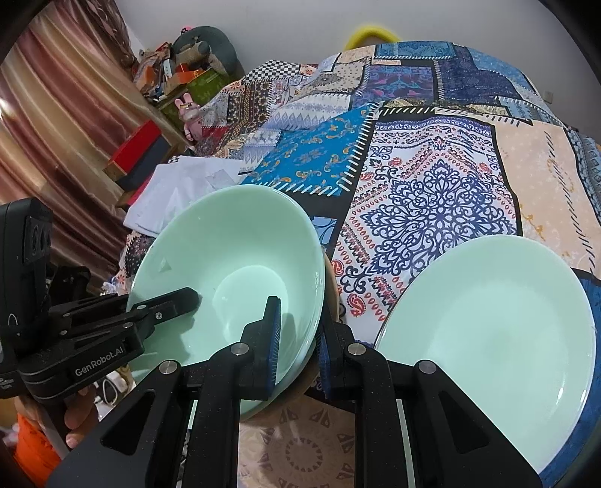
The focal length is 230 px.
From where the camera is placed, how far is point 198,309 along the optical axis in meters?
0.16

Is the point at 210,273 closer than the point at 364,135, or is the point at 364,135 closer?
the point at 210,273

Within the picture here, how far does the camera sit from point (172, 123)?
4.132 ft

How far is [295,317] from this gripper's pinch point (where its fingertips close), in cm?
0.2

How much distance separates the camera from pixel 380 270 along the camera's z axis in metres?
0.17

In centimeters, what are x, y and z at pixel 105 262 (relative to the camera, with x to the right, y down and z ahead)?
(-126.8, 8.6, 118.0)

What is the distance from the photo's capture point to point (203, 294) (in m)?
0.17

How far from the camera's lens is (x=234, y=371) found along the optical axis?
66mm

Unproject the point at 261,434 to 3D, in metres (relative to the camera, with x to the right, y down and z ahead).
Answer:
(-0.024, 0.134, 0.128)

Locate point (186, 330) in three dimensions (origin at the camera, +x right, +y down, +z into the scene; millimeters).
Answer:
(-78, 59, 149)

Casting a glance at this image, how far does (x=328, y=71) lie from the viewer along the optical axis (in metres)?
0.53

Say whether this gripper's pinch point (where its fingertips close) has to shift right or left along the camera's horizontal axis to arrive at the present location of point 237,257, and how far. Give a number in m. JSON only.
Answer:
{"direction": "left", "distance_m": 0.041}

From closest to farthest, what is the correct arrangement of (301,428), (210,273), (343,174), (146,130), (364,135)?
(301,428), (210,273), (343,174), (364,135), (146,130)

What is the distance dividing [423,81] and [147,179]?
930mm

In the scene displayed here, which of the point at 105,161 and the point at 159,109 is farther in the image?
the point at 159,109

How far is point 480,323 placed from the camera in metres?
0.11

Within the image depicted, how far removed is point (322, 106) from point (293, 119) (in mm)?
70

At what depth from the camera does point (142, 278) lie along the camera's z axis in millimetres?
144

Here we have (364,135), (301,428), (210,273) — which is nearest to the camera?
(301,428)

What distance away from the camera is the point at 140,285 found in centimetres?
14.2

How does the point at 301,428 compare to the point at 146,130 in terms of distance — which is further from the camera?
the point at 146,130

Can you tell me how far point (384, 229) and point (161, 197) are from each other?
2.107 ft

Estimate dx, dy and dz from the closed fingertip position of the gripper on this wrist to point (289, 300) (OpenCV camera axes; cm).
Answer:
(-0.4, -0.6, 0.7)

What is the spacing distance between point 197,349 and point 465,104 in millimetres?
554

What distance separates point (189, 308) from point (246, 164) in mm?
406

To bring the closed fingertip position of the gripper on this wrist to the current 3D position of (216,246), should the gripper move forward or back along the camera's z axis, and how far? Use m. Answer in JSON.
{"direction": "forward", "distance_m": 0.035}

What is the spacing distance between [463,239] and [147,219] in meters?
0.70
